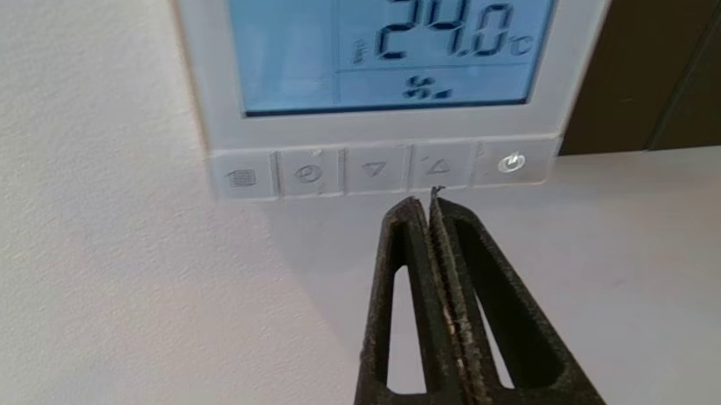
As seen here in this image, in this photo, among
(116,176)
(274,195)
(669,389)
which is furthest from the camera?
(669,389)

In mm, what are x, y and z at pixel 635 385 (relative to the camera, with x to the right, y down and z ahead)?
(125, 84, 254)

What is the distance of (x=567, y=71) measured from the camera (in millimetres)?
108

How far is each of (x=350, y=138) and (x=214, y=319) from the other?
104 millimetres

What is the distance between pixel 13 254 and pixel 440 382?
13.3 cm

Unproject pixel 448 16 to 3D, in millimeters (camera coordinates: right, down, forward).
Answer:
(15, -31, 97)

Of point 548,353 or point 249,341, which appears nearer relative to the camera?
point 548,353

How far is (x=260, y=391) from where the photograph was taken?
219 millimetres

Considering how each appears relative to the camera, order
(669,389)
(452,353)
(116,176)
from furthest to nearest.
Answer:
(669,389) > (116,176) > (452,353)

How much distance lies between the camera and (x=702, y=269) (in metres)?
0.203

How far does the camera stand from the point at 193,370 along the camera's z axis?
205 millimetres

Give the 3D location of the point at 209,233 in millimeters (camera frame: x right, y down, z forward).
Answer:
(-43, 9, 162)

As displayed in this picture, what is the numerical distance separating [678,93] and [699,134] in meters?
0.018

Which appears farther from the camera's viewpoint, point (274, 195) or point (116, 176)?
point (116, 176)

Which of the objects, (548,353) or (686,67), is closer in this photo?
(548,353)

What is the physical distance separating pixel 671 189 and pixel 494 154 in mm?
88

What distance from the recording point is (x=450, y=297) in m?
0.099

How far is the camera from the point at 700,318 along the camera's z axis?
22.5cm

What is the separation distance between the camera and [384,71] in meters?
0.102

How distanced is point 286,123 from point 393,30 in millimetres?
25

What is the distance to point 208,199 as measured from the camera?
15.3 centimetres

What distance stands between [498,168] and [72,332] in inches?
5.78

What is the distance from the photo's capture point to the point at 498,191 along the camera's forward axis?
0.165 meters
